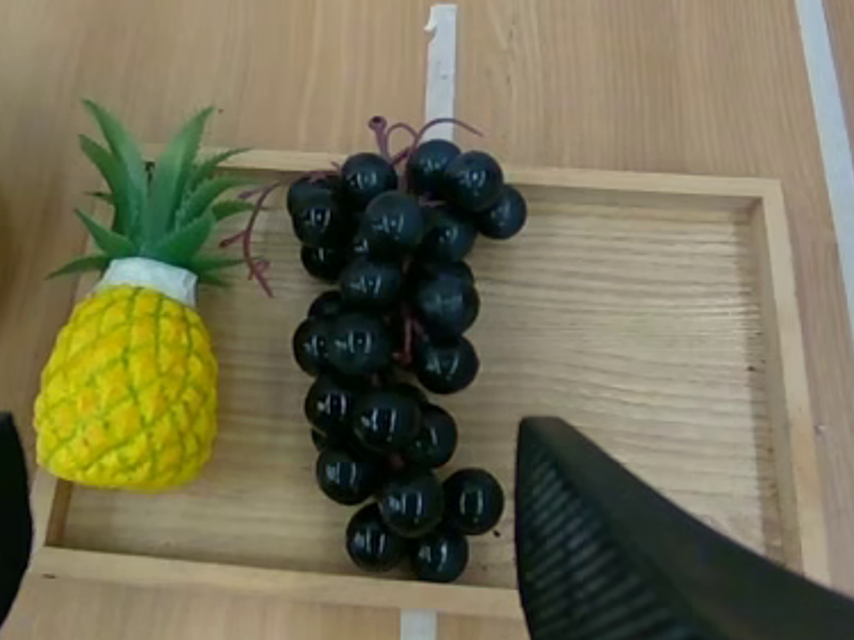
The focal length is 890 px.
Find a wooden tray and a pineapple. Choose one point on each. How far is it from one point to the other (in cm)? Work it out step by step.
Wooden tray: pixel (641, 315), depth ≈ 32.9 cm
Pineapple: pixel (128, 383), depth ≈ 26.8 cm
Offset across the image ≈ 17.4 cm
Depth offset = 32.9 − 26.8 = 6.1 cm
Straight-line distance = √(offset across the image² + depth offset²) = √(17.4² + 6.1²) = 18.4 cm
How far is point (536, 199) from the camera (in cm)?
34.8
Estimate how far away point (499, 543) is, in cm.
30.0
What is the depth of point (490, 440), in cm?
31.3
